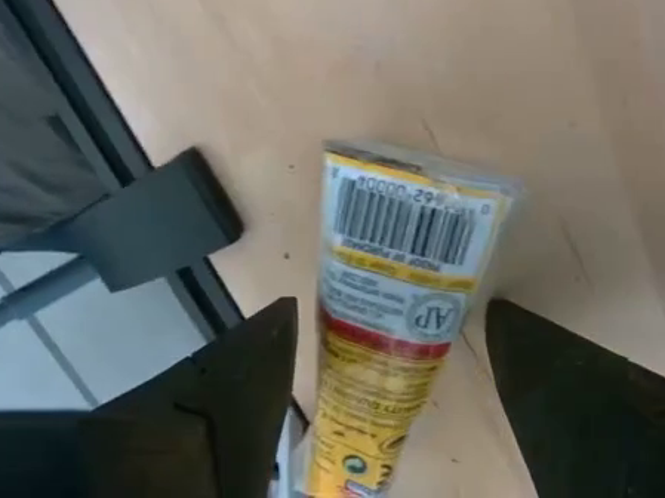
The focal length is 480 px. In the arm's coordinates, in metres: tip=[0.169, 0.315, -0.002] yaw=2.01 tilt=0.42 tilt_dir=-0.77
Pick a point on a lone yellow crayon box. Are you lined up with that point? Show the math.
Lone yellow crayon box: at (399, 283)
Going straight down, the gripper lands at: (404, 314)
Offset right in the picture ≈ 0.001 m
Offset up in the picture ≈ 0.016 m
Picture right, in the arm's axes = (cos(yaw), sin(yaw)) = (cos(2.01), sin(2.01)) = (-0.425, 0.905)
Picture up, in the arm's axes = (-sin(yaw), cos(yaw)) = (-0.905, -0.425)
Move = offset right × picture right + offset up × picture up = 0.001 × (-0.425, 0.905) + 0.016 × (-0.905, -0.425) = (-0.015, -0.006) m
Goal = tip + move = (0.169, 0.315) + (-0.015, -0.006) = (0.154, 0.309) m
Length of the move = √((-0.015)² + (-0.006)²) = 0.016 m
Lined up (within 0.02 m)? 0.016 < 0.02, so yes
